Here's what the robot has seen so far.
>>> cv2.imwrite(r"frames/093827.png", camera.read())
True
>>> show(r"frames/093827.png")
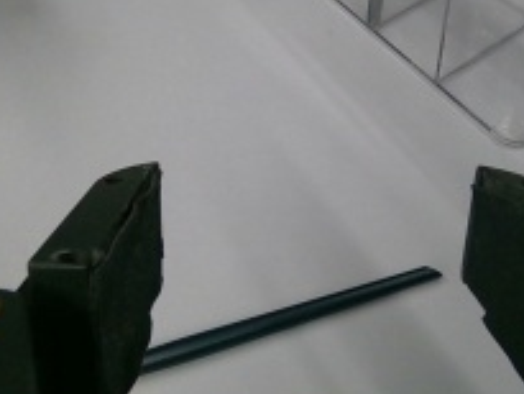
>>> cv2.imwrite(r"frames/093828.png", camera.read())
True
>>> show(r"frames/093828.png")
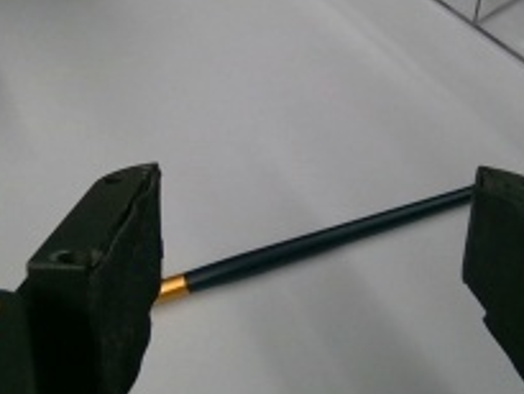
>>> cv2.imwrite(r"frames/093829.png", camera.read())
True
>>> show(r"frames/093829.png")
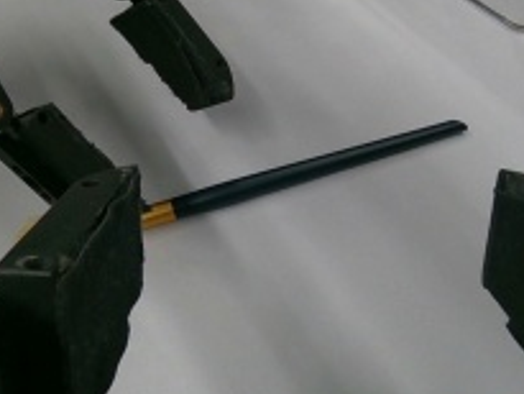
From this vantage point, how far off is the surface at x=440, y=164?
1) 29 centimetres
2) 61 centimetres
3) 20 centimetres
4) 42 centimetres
3
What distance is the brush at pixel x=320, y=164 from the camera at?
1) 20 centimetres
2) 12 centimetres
1
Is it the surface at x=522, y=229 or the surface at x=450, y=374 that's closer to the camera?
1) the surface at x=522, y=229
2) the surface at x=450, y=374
1
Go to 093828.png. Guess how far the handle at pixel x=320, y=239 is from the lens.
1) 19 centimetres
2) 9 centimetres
1
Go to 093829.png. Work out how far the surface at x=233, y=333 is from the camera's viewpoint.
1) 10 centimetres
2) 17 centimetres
2
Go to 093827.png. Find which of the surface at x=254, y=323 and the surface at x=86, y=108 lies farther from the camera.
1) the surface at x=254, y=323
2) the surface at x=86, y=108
2
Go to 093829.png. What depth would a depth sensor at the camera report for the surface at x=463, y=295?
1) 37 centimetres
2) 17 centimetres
2
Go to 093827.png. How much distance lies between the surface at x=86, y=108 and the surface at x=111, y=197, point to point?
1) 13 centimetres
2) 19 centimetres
2
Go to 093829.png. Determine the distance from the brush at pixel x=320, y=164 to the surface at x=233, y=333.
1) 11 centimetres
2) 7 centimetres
2
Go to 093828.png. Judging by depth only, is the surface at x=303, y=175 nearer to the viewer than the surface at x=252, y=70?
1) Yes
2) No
1
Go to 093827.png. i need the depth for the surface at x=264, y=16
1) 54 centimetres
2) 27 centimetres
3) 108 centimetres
2
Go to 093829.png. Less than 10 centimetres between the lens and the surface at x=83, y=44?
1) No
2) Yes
1
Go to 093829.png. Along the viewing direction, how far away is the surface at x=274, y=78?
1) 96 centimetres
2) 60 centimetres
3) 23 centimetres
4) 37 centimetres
3
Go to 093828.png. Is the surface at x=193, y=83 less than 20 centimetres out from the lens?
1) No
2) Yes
1
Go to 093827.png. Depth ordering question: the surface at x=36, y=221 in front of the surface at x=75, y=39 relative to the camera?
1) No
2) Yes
2
